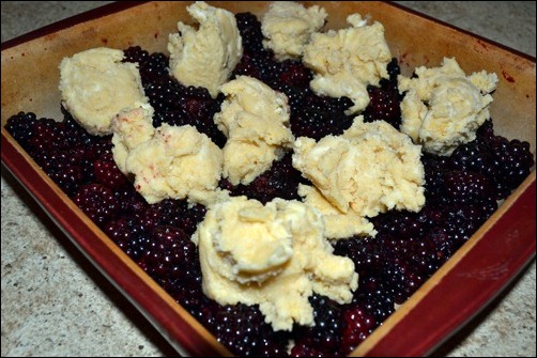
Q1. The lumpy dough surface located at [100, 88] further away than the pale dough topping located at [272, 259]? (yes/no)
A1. Yes.

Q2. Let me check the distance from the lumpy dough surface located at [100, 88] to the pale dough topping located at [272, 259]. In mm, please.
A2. The distance is about 159 mm.

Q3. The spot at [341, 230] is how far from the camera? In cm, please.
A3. I'd estimate 43.1 cm.

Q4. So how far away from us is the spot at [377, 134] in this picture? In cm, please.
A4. It's roughly 45.0 cm from the lens.

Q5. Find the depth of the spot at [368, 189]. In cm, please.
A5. The spot at [368, 189] sits about 44.0 cm away.

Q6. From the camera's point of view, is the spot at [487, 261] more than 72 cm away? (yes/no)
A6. No.

